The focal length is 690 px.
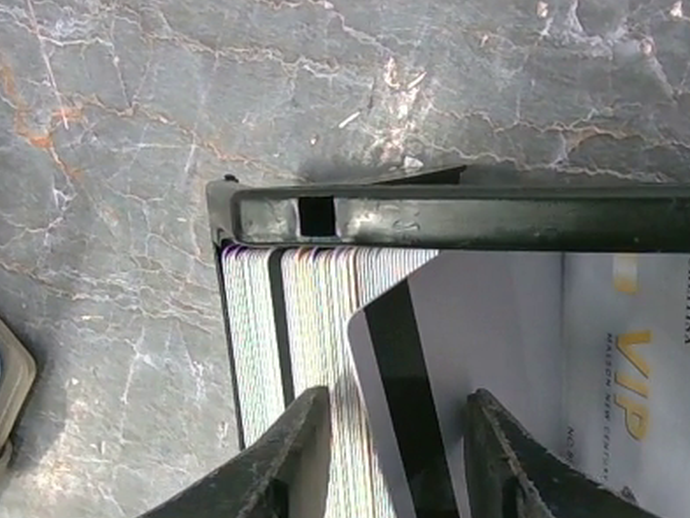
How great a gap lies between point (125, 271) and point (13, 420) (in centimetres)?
7.8

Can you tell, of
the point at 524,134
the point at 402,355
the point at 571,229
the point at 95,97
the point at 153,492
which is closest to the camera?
the point at 571,229

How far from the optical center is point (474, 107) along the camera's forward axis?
18.3 cm

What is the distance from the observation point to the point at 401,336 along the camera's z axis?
12.9 centimetres

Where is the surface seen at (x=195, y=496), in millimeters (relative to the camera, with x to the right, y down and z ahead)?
(-20, 31, 90)

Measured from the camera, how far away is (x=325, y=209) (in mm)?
115

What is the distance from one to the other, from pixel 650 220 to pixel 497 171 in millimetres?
92

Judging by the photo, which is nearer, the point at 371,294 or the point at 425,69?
the point at 371,294

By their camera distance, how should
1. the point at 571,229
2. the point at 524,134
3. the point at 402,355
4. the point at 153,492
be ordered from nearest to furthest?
1. the point at 571,229
2. the point at 402,355
3. the point at 524,134
4. the point at 153,492

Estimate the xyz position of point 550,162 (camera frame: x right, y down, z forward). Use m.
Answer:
(0.053, -0.025, 0.177)

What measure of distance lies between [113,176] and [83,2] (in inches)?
2.11

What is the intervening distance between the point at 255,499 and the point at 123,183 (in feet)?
0.560

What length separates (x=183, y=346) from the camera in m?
0.238

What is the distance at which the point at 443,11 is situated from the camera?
0.182 m

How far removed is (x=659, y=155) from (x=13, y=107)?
209 mm

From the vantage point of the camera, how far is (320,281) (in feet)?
0.471

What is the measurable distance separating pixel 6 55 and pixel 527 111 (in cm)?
17.6

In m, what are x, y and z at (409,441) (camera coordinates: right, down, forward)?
(0.013, 0.036, 0.134)

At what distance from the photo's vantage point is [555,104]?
0.572ft

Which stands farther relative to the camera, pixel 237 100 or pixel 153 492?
pixel 153 492

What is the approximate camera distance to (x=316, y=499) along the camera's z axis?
0.410ft

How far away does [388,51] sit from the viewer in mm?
190

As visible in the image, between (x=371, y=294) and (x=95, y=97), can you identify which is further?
(x=95, y=97)
